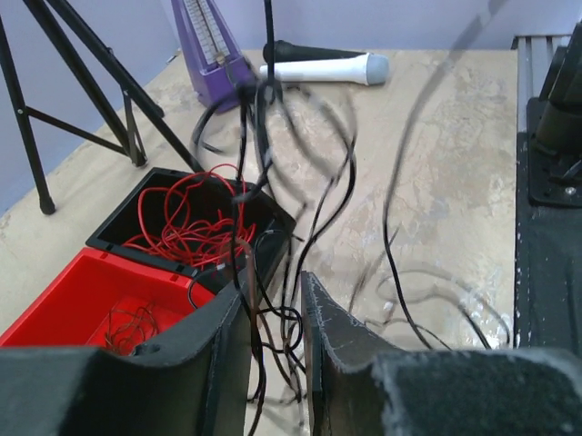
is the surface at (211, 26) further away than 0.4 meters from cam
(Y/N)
Y
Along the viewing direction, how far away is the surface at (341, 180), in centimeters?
46.4 centimeters
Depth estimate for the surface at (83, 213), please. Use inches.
20.2 inches
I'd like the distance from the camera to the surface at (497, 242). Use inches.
14.4 inches
